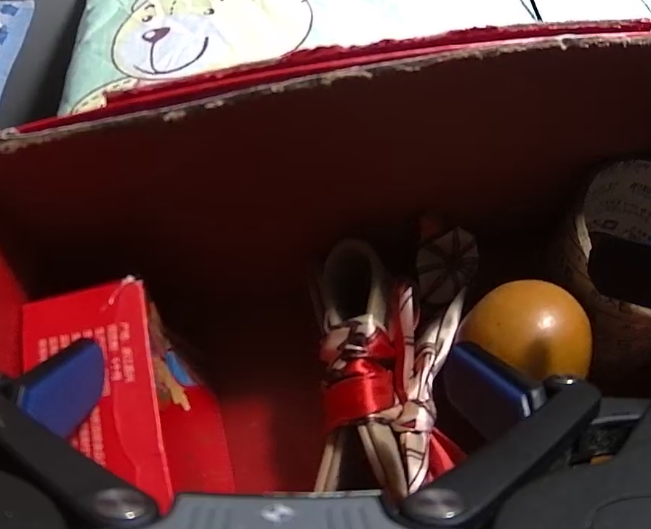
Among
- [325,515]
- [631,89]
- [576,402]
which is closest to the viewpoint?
[325,515]

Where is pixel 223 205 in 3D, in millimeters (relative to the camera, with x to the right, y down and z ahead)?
(-34, -19, 177)

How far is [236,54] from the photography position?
0.33 metres

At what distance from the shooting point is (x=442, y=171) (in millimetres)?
187

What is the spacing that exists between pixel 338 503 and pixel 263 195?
0.411 feet

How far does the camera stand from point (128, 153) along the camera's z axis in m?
0.15

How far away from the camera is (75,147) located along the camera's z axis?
0.453 ft

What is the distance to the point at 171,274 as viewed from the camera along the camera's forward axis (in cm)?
20.6

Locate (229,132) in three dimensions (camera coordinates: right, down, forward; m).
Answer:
(-0.027, -0.037, 0.148)

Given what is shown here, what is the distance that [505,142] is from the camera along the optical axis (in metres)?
0.18

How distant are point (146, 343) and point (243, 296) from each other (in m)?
0.09

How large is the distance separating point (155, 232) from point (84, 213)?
0.03 meters

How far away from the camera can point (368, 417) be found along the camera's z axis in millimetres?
173

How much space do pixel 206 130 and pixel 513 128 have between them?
4.05 inches

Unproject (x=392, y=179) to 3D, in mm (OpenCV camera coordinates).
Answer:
(23, -29, 185)

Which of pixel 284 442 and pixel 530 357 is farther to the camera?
pixel 284 442

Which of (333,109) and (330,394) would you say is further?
(330,394)

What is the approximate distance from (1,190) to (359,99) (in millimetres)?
112

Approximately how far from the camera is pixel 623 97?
0.563 ft

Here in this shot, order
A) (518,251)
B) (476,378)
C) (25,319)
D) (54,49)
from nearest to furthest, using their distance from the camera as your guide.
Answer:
(476,378) → (25,319) → (518,251) → (54,49)

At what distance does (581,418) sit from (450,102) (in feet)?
0.34

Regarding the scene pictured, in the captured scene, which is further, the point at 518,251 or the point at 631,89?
the point at 518,251

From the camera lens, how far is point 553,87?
160 mm
